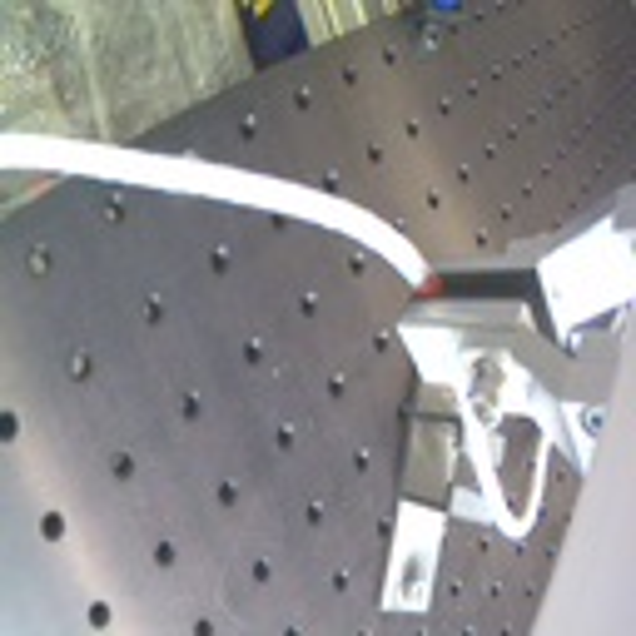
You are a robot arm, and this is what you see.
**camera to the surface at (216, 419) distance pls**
6.3 in.

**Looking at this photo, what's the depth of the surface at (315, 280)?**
7.1 in.

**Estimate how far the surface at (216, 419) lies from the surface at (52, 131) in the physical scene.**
6.8 in.

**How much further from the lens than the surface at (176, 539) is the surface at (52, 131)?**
3.9 in.

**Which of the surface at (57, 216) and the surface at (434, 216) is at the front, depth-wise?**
The surface at (57, 216).

